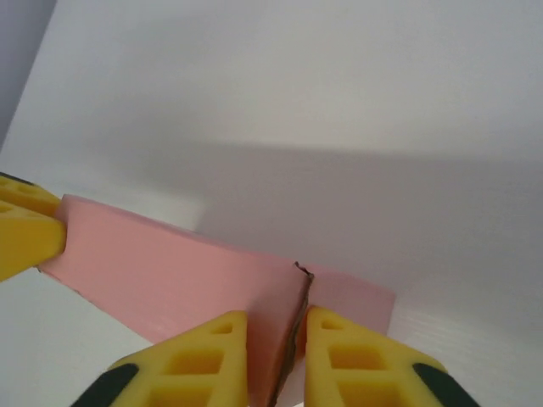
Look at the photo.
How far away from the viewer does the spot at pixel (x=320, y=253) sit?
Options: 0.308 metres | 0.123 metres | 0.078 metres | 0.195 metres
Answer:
0.195 metres
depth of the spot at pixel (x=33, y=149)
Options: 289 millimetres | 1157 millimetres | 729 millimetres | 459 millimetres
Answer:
459 millimetres
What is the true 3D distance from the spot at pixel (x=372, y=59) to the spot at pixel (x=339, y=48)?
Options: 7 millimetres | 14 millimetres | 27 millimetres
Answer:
27 millimetres
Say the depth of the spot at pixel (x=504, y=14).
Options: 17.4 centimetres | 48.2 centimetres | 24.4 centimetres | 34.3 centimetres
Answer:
17.4 centimetres
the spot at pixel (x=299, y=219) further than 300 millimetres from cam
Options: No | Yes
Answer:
No
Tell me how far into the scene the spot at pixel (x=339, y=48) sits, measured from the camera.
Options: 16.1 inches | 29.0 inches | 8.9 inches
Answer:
8.9 inches
